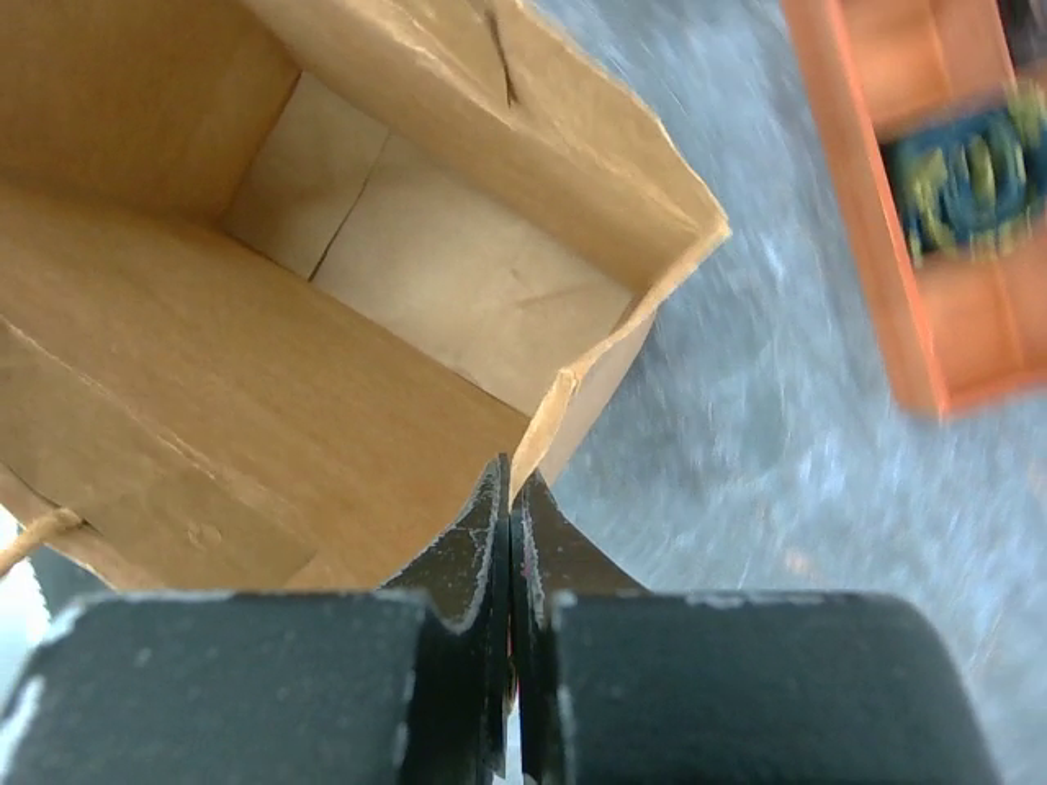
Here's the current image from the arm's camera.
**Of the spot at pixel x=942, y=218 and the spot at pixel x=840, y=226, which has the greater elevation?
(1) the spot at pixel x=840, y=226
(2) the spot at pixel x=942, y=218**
(2) the spot at pixel x=942, y=218

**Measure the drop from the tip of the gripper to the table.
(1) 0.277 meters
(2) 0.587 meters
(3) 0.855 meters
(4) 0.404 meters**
(1) 0.277 meters

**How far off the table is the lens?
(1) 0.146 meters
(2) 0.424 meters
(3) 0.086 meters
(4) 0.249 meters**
(2) 0.424 meters

